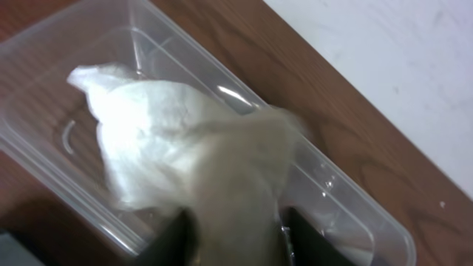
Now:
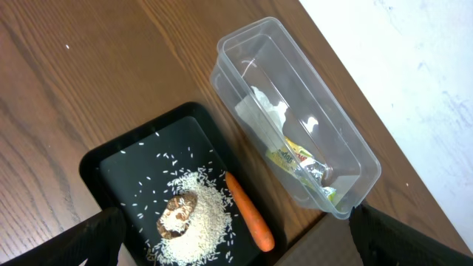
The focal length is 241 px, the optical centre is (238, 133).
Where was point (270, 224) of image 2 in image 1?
out of view
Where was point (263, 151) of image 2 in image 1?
hidden
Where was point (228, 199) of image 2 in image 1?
out of view
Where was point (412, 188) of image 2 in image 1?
[450, 207]
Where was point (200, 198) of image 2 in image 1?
out of view
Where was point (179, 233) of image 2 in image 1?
out of view
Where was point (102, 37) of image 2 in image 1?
out of view
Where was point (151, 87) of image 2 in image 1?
out of view
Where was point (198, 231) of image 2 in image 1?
out of view
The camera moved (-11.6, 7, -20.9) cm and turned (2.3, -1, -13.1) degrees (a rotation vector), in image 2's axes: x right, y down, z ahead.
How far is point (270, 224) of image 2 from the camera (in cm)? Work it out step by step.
In image 1: out of view, so can't triangulate
Estimated depth ~ 40.5 cm
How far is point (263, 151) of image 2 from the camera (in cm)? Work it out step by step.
In image 1: hidden, so can't triangulate
Estimated depth ~ 41.5 cm
